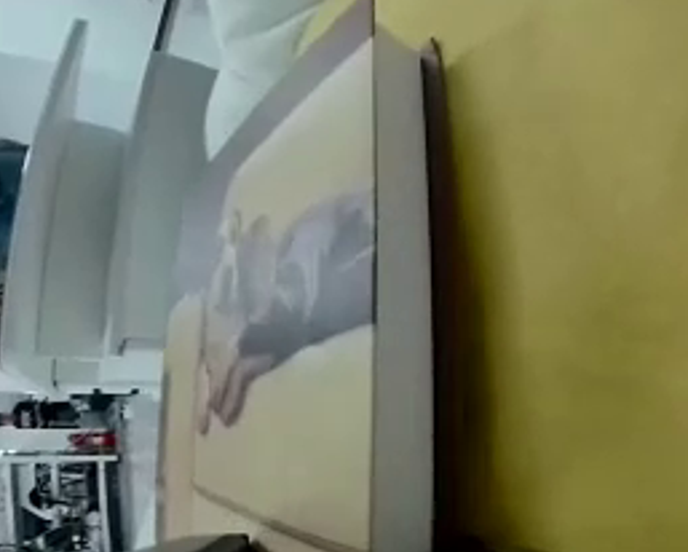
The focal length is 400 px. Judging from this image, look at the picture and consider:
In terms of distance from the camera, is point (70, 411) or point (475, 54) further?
point (70, 411)

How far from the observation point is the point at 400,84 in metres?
0.118

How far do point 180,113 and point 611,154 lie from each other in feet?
1.947

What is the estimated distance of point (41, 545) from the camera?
102.40 inches

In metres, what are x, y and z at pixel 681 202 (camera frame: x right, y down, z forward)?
(0.071, -0.018, 0.072)

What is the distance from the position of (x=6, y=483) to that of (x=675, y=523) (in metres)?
4.262

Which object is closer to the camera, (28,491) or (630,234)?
(630,234)

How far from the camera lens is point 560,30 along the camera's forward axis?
0.335 ft

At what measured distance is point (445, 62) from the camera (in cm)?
12.7

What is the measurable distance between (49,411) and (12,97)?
346.6cm

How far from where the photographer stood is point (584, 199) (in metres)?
0.089

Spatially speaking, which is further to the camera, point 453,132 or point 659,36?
point 453,132

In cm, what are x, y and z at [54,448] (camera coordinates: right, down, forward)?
(-275.1, 153.2, 312.4)

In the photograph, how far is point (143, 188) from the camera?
1.626 feet

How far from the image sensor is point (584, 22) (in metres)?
0.097

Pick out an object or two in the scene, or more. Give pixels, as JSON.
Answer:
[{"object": "book", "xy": [306, 363]}]

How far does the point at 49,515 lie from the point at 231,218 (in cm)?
421.6

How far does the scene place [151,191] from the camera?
0.501 m
